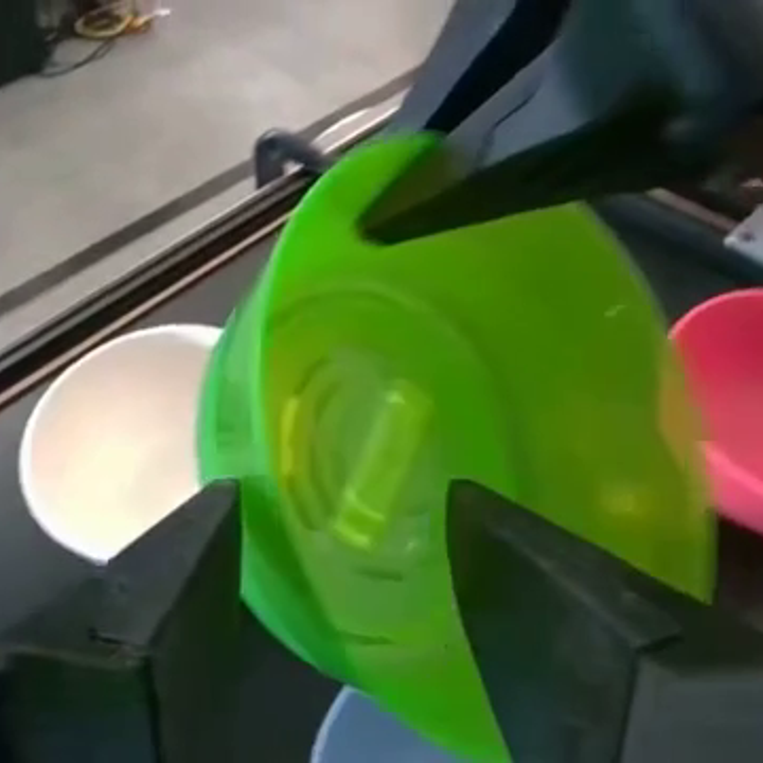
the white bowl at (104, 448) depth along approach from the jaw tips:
10in
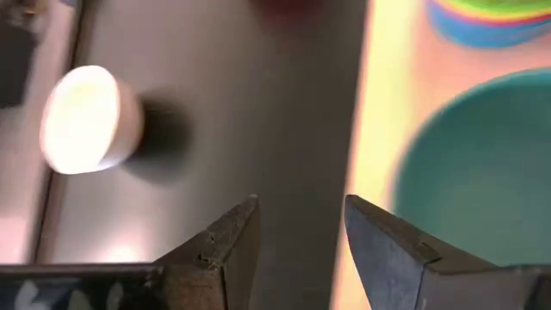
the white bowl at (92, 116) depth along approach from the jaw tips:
13in
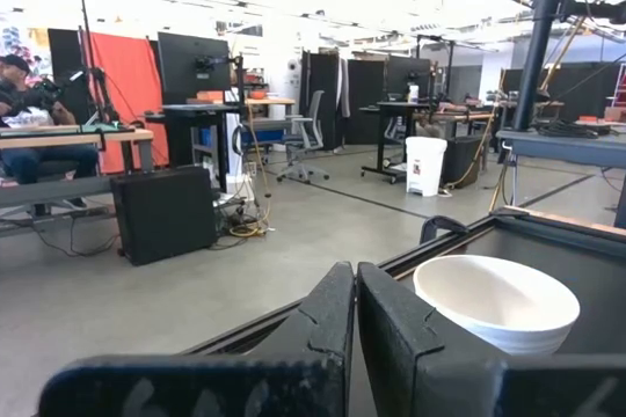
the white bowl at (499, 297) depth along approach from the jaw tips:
10in
